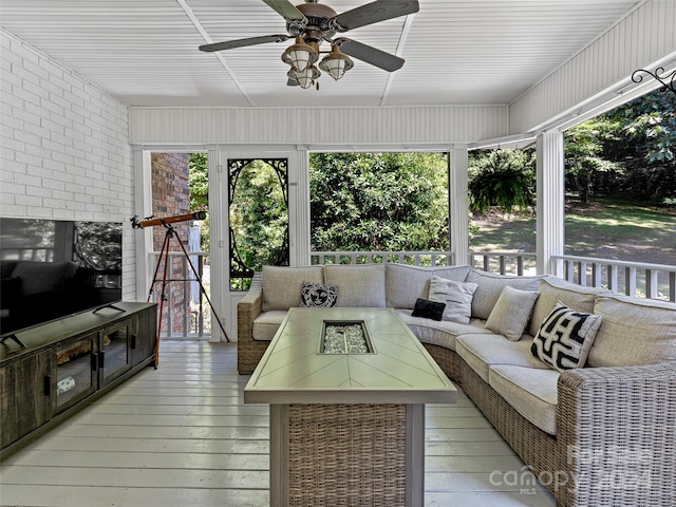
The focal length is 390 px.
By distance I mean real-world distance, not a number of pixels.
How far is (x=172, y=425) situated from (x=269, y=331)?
3.65 ft

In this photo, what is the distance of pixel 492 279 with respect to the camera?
3766mm

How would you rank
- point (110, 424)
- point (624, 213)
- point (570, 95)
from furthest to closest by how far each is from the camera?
point (624, 213)
point (570, 95)
point (110, 424)

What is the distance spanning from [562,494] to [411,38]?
2.94 meters

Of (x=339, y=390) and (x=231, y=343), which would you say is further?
(x=231, y=343)

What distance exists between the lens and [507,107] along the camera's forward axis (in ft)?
14.9

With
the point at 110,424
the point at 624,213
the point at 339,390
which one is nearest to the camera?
the point at 339,390

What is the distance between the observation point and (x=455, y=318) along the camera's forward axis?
3584mm

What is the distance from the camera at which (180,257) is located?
498 cm

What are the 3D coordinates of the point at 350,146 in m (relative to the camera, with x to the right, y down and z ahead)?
(0.14, -1.26, 4.62)

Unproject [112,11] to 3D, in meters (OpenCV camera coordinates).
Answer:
(-1.46, -1.56, 2.53)

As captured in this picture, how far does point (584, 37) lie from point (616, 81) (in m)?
0.46

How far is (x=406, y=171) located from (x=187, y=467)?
6.00m

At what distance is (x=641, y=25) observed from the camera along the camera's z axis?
8.20 ft

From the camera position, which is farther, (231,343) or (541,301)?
(231,343)

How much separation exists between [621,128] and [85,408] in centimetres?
550

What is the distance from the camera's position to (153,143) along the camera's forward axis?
4523 mm

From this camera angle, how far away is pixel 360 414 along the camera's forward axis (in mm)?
1715

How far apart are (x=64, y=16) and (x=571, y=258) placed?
14.5 ft

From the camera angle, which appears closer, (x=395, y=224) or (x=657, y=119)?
(x=657, y=119)

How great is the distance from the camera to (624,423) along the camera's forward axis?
1660mm

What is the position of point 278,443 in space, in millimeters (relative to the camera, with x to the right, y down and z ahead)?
(-254, 808, 1673)

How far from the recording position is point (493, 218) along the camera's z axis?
23.8 feet
